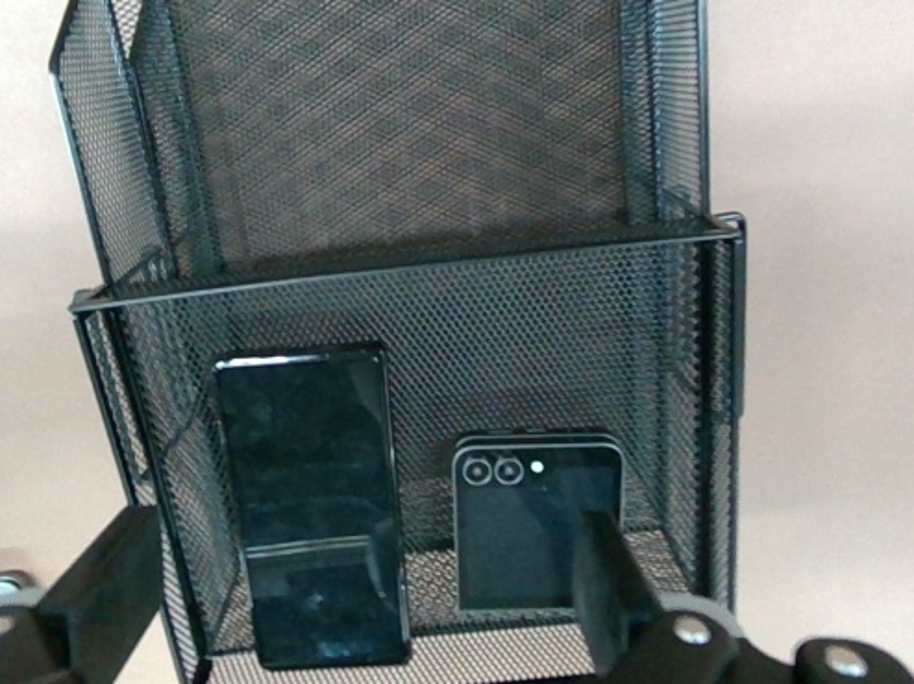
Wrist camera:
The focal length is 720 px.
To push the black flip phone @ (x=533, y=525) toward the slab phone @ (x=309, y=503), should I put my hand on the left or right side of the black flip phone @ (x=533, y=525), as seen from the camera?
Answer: Right
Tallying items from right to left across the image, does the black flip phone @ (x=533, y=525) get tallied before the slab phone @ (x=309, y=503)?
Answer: Yes
